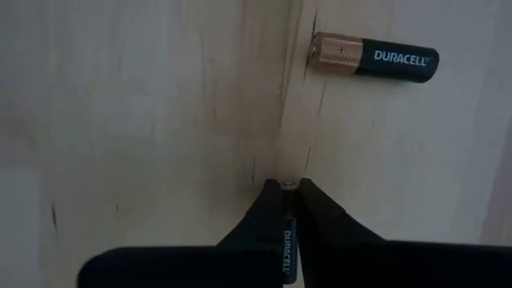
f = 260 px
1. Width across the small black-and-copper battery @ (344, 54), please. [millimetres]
13 millimetres
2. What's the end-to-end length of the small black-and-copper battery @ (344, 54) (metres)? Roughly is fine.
0.05 metres
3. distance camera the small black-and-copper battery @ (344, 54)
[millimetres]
94 millimetres
